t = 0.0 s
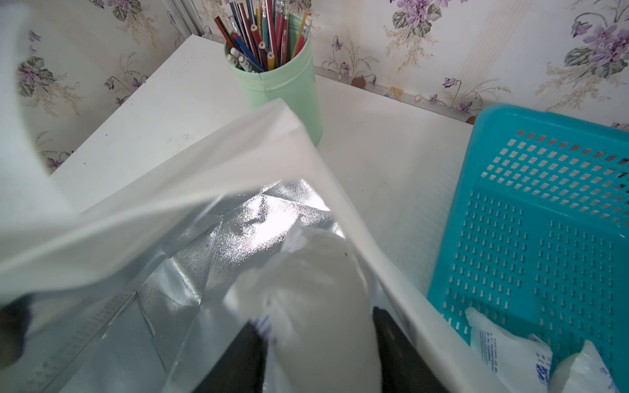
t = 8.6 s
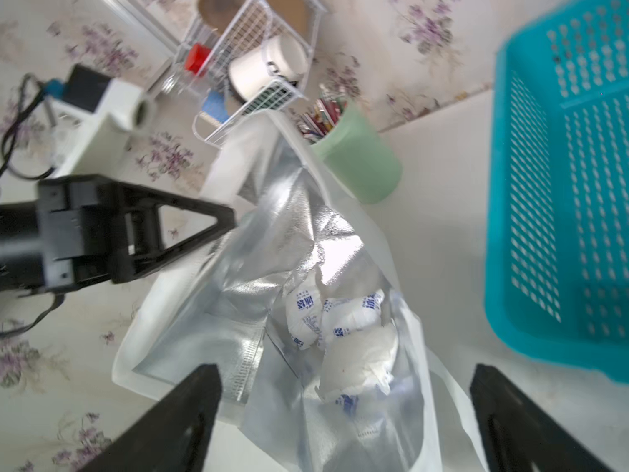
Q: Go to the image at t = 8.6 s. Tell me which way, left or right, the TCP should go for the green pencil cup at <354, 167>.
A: Right.
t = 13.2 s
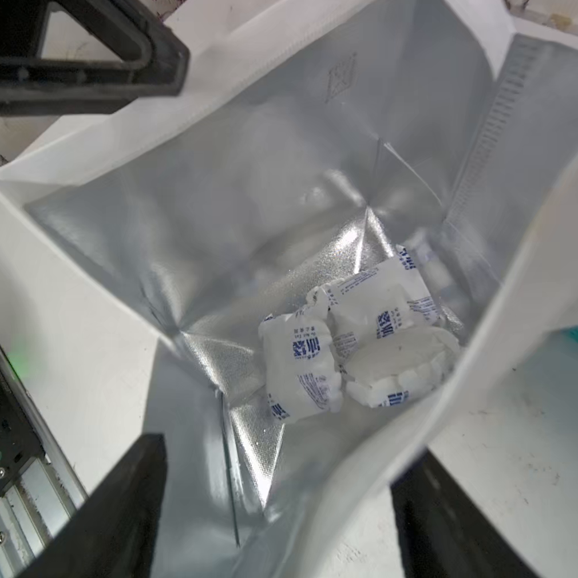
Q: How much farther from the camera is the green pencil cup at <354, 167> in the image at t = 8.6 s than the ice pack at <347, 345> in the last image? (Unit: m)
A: 0.116 metres.
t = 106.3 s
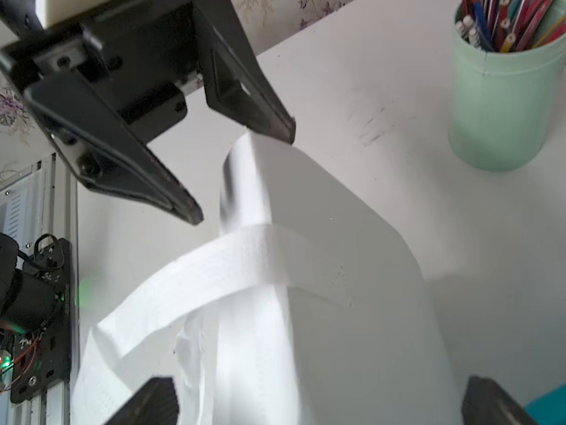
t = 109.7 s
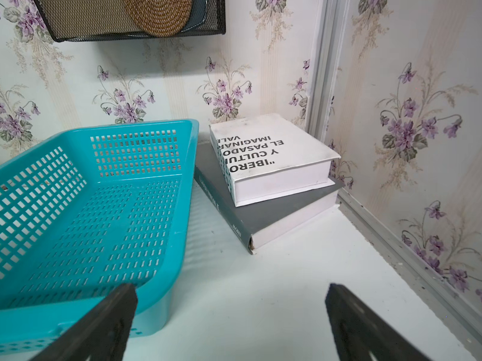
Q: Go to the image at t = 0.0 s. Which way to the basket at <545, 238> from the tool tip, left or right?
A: Right.
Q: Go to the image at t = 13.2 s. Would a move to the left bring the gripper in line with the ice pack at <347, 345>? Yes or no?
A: No.
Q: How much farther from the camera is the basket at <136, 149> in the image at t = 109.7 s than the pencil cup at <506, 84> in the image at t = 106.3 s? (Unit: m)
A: 0.074 metres.
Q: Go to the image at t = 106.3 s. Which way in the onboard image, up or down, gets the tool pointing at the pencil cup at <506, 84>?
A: Up.
